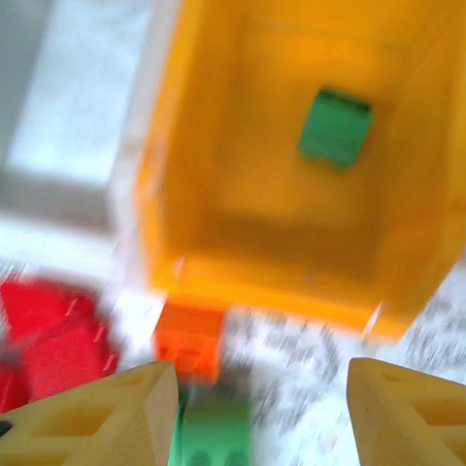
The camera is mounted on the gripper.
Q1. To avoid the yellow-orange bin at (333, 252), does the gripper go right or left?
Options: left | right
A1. left

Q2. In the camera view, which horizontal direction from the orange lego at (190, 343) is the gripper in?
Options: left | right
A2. right

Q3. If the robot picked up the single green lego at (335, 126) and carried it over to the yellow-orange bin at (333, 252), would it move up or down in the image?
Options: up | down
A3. down

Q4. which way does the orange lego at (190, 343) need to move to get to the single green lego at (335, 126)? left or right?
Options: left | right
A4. right

